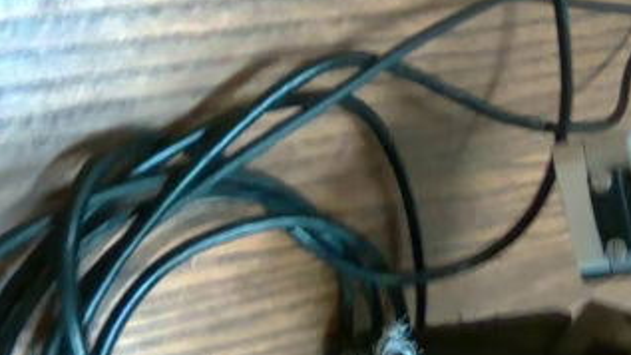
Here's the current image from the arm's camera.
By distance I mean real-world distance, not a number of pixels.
[INFO] the spot at pixel 215,36–the spot at pixel 6,264 distance: 7.7 centimetres.
[INFO] the spot at pixel 498,290–the spot at pixel 315,272 distance: 11.2 centimetres.
[INFO] the spot at pixel 333,2–the spot at pixel 66,86 distance: 8.3 centimetres.
